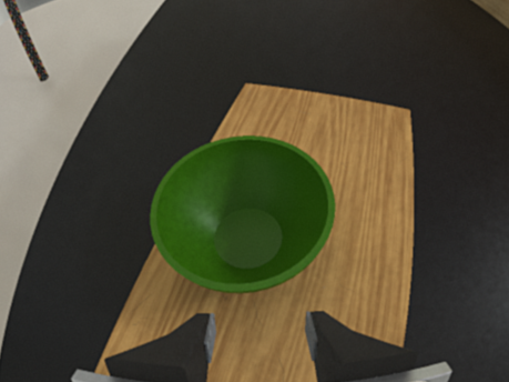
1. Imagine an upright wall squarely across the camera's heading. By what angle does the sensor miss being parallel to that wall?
53 degrees.
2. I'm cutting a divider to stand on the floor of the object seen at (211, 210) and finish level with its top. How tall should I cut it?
5.1 centimeters.
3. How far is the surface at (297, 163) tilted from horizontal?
74 degrees.
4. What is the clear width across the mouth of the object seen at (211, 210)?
11.8 centimeters.
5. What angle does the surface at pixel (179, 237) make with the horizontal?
59 degrees.
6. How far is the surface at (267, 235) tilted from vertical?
90 degrees.
